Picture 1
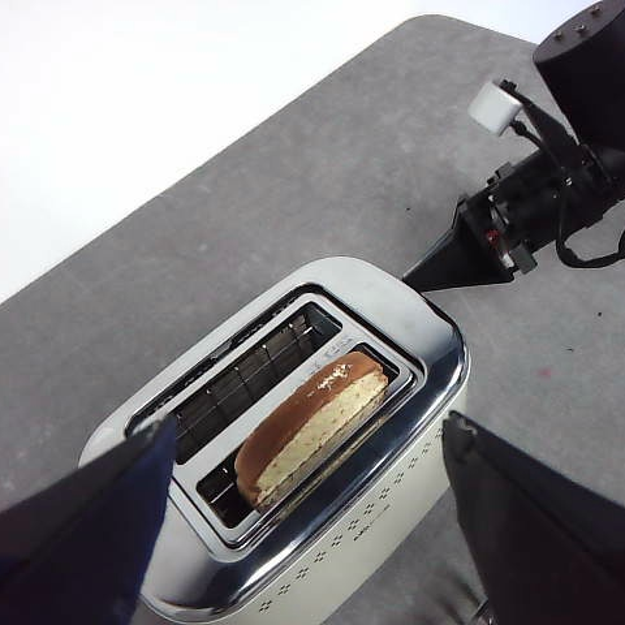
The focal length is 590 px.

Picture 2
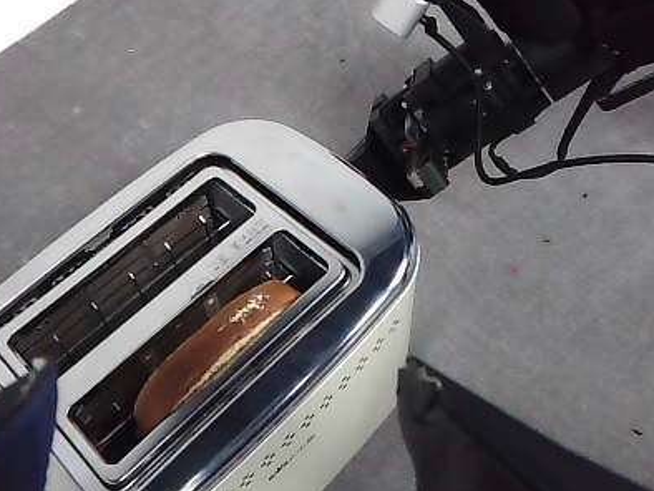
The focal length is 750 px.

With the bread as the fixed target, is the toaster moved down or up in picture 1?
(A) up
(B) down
(A)
